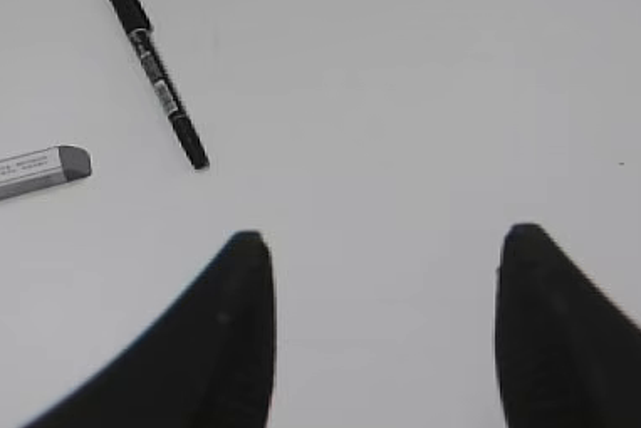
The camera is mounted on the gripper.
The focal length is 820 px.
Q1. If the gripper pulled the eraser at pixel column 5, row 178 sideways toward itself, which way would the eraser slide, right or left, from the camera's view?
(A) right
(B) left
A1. A

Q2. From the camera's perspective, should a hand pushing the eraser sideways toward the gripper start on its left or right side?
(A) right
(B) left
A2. B

